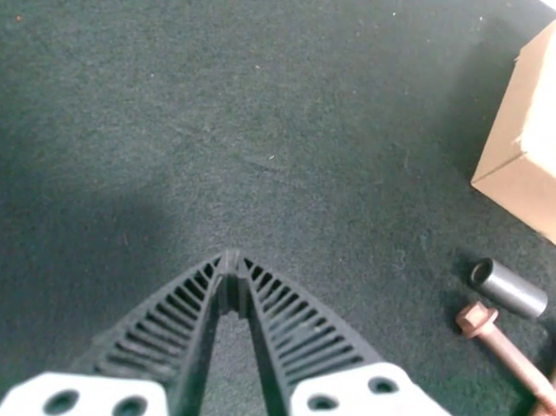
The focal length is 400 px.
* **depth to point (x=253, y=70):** 22.0 cm
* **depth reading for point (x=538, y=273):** 22.2 cm
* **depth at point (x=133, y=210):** 17.1 cm
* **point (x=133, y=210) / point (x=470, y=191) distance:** 18.1 cm
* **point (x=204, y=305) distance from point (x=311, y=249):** 9.3 cm
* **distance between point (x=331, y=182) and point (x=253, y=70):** 7.5 cm
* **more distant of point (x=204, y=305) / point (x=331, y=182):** point (x=331, y=182)
